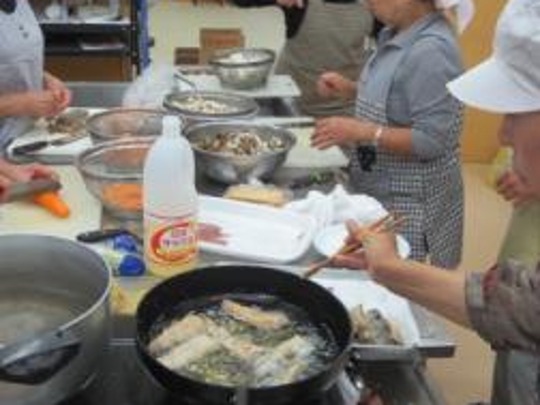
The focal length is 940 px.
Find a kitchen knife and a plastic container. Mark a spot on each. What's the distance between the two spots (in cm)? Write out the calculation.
Kitchen knife: at (11, 191), depth ≈ 184.7 cm
Plastic container: at (170, 202), depth ≈ 146.4 cm
Difference across the image ≈ 33.9 cm
Depth difference = 184.7 − 146.4 = 38.3 cm
Distance = √(difference across the image² + depth difference²) = √(33.9² + 38.3²) = 51.1 cm
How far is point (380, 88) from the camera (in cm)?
218.3
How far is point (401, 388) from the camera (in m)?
1.472
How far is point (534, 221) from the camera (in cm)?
215.3
